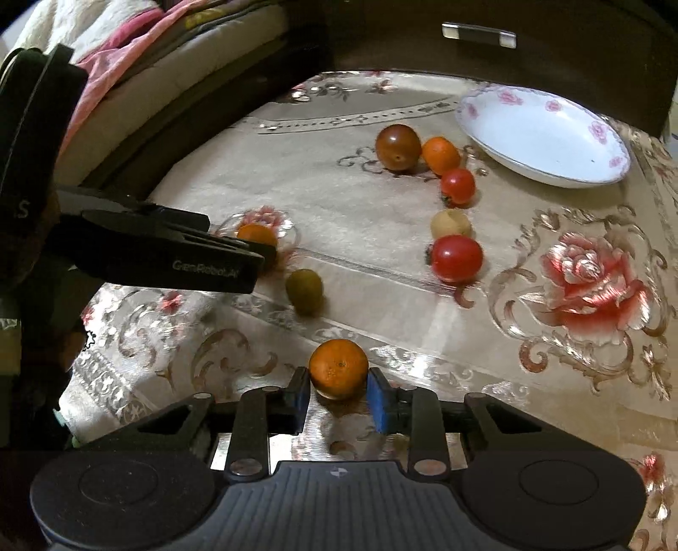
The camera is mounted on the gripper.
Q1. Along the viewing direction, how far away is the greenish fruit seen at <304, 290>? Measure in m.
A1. 0.191 m

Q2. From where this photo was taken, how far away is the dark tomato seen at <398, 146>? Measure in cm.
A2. 23.4 cm

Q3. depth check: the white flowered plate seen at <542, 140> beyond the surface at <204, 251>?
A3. yes

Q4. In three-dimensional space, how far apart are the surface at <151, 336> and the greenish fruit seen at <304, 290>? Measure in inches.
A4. 5.3 in

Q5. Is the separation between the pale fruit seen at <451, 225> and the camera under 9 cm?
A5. no

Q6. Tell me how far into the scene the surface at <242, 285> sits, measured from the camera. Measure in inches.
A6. 5.9 in

